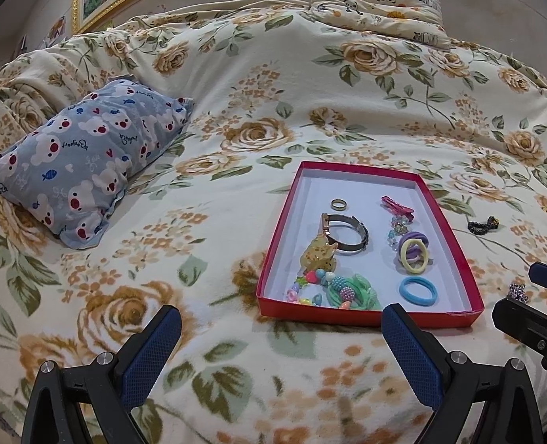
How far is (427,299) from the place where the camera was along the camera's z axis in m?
0.194

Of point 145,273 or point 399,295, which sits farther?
point 145,273

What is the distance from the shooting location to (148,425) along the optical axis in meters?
0.137

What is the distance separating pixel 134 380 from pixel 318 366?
13.9cm

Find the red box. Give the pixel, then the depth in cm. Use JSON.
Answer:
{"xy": [457, 263], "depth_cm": 21.5}

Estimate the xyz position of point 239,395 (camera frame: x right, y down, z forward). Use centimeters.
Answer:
(-2.8, 13.1, 15.0)

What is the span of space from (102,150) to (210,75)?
399 millimetres

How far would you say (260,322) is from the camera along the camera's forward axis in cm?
21.3

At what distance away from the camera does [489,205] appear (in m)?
0.318

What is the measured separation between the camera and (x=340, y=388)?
13.7cm

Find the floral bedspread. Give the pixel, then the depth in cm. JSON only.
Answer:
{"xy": [277, 84], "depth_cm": 58.4}

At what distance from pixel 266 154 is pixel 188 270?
361mm

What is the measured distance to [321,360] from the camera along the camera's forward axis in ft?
0.530

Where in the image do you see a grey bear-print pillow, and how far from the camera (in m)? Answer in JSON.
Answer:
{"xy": [91, 160], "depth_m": 0.376}

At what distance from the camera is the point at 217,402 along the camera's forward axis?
0.150 meters

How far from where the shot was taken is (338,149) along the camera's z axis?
0.555m

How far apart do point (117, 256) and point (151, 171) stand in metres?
0.322

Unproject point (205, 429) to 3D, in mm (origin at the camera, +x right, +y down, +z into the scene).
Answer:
(-55, 158, 132)

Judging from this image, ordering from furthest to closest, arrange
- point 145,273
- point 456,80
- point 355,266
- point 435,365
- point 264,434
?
point 456,80 > point 145,273 > point 355,266 > point 264,434 > point 435,365
